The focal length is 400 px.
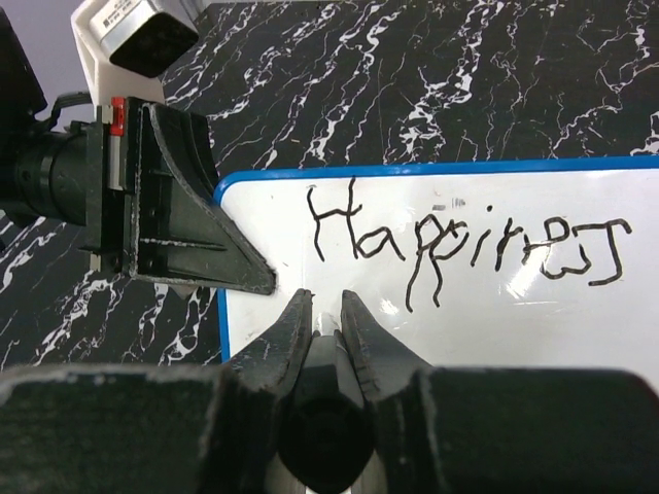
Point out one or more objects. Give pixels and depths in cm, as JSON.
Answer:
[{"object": "dark marker", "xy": [327, 407], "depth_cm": 6.7}, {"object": "board", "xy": [494, 329], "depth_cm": 20.4}]

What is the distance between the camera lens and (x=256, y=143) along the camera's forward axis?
495 mm

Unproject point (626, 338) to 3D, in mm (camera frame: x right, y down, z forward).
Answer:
(137, 41, 186)

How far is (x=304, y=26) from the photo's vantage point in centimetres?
62.2

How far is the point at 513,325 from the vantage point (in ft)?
0.66

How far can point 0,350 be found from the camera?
0.41 m

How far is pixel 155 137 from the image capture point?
0.22 metres

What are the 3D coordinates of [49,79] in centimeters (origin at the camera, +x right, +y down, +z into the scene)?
(-41.3, -25.0, 58.1)

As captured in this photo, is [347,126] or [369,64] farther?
[369,64]

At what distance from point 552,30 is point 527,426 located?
578mm

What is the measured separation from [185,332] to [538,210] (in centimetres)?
31.1

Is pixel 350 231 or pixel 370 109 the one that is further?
pixel 370 109

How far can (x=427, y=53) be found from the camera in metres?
0.51

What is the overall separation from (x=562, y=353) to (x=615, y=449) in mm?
190

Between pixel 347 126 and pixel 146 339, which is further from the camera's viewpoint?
pixel 347 126

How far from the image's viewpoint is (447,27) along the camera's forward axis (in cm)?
52.9

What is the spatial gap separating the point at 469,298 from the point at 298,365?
143mm

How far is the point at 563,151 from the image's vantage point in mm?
378
